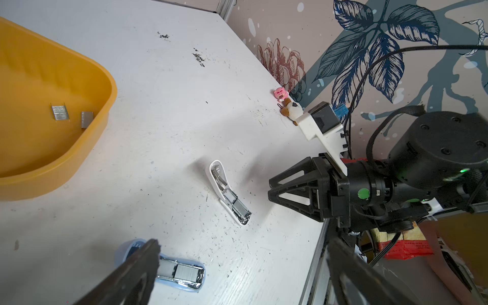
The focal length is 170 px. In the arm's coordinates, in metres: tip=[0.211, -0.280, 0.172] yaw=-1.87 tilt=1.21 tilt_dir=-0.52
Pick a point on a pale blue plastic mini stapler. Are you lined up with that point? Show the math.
Pale blue plastic mini stapler: at (182, 273)
Where the gripper would land if it went straight down: (176, 275)
Gap right in the image ≈ 0.006 m
Gap up in the image ≈ 0.002 m
Image right, in the arm's axes = (cos(yaw), sin(yaw)) = (cos(-1.87), sin(-1.87)) = (-0.295, -0.956)
Image up, in the arm's axes = (-sin(yaw), cos(yaw)) = (0.956, -0.295)
Move = gap right * image right + gap up * image up = 0.006 * (-0.295, -0.956) + 0.002 * (0.956, -0.295) = (0.000, -0.006) m
Target = tip + move = (0.211, -0.280) + (0.000, -0.006) = (0.211, -0.286) m
Length of the move = sqrt(0.000^2 + (-0.006)^2) = 0.006 m
Lined up (within 0.02 m)? 0.006 < 0.02, so yes
